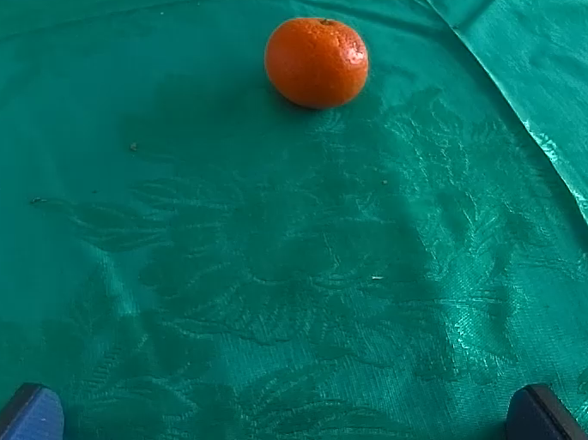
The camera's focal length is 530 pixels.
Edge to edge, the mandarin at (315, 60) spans 3.3 centimetres.
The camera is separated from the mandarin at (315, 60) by 15.5 centimetres.
